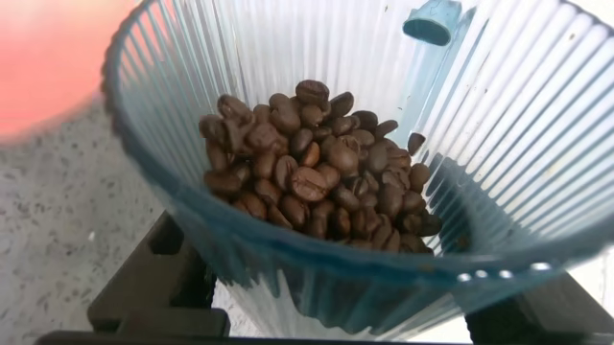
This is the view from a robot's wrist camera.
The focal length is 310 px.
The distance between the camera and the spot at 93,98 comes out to 16.0 cm.
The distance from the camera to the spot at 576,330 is 6.4 cm.
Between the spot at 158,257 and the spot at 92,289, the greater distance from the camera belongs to the spot at 92,289.
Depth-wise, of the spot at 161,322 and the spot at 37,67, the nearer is the spot at 161,322.
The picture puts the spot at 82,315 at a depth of 14.7 cm.
